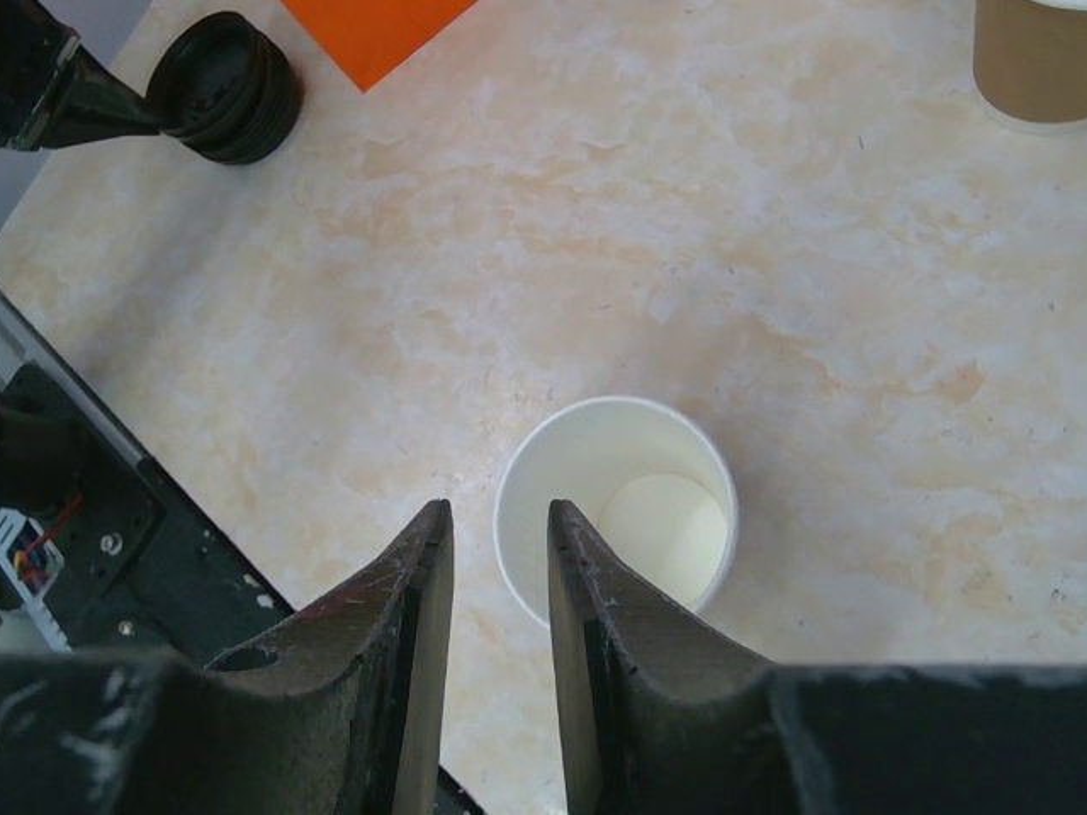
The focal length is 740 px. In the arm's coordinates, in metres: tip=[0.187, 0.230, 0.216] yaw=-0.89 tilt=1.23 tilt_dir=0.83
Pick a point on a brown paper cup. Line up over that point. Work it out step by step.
Brown paper cup: at (1067, 60)
Going straight down, the gripper lands at: (685, 595)
Error right in the image ≈ 0.166 m
Error up in the image ≈ 0.182 m
Image right, in the arm's axes = (cos(yaw), sin(yaw)) = (cos(-0.89), sin(-0.89)) = (0.629, -0.777)
Image up, in the arm's axes = (-sin(yaw), cos(yaw)) = (0.777, 0.629)
Move = error right · image right + error up · image up = 0.166 · (0.629, -0.777) + 0.182 · (0.777, 0.629) = (0.246, -0.015) m
Target = tip + move = (0.187, 0.230) + (0.246, -0.015) = (0.433, 0.215) m
Distance to move = √(0.246² + (-0.015)²) = 0.246 m
Lined up before moving (within 0.02 m)? 0.246 ≥ 0.02, so no
